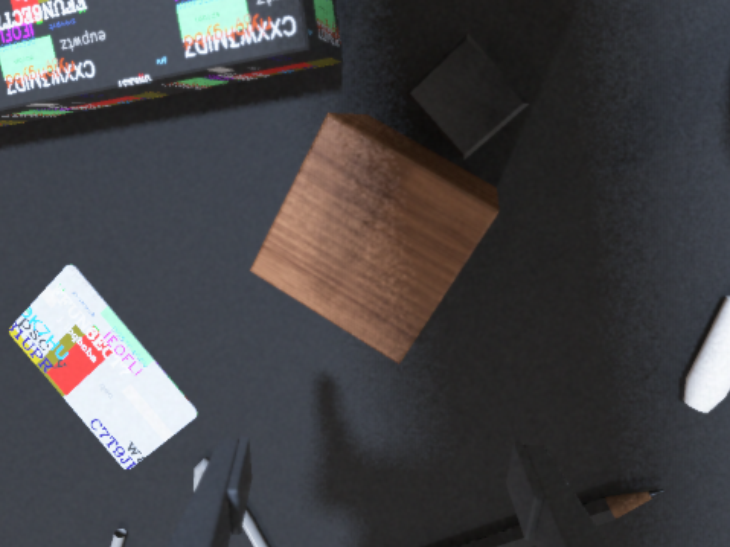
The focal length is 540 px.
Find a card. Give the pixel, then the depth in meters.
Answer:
[101, 369], 0.237 meters

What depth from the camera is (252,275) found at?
0.685 ft

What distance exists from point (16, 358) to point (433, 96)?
228 millimetres

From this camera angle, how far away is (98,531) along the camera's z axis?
0.870 feet

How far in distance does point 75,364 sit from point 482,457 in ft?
0.592

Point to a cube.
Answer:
(375,230)

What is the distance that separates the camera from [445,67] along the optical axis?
0.470 ft

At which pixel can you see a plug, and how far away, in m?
(727,343), 0.168 m

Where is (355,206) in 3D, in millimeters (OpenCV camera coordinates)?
(-3, -18, 141)

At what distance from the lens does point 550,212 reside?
0.179 metres

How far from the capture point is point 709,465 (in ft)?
0.624

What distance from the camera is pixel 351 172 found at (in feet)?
0.455

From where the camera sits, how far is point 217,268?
211mm

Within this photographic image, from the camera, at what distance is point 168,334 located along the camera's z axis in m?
0.225

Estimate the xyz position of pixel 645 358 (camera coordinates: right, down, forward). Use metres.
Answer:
(0.093, 0.028, 0.185)

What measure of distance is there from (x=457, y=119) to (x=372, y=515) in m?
0.164
